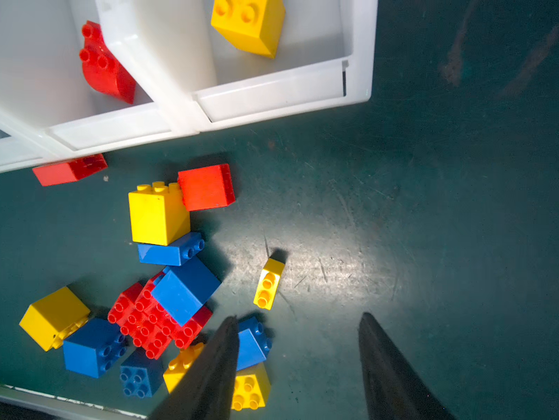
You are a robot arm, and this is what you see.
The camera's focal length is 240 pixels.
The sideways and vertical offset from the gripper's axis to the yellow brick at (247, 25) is 25 mm left and 110 mm up.
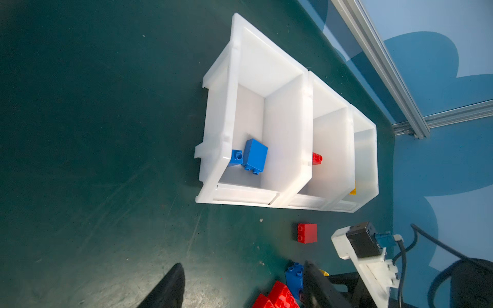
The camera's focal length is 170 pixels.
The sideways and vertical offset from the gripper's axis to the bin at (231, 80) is 9 mm left and 82 mm up.
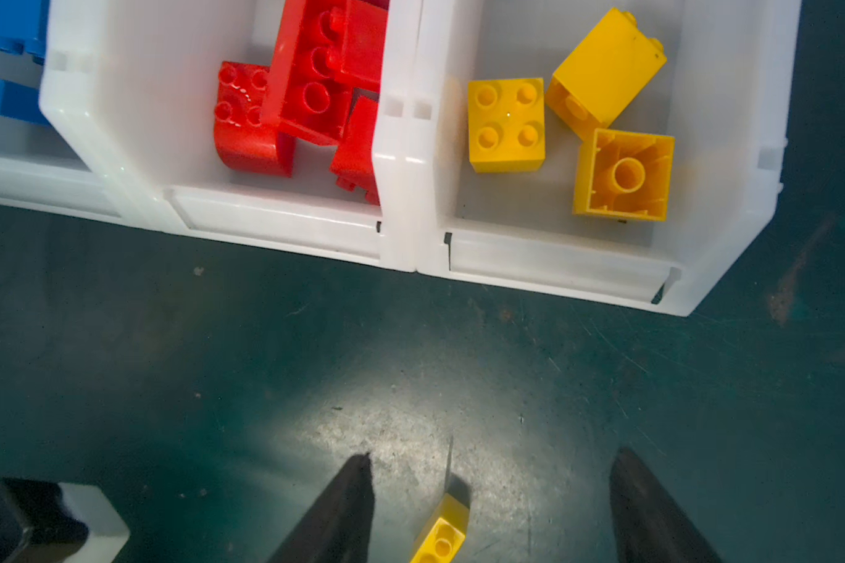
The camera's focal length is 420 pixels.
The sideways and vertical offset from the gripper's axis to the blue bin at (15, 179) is 208 mm left and 27 mm up.
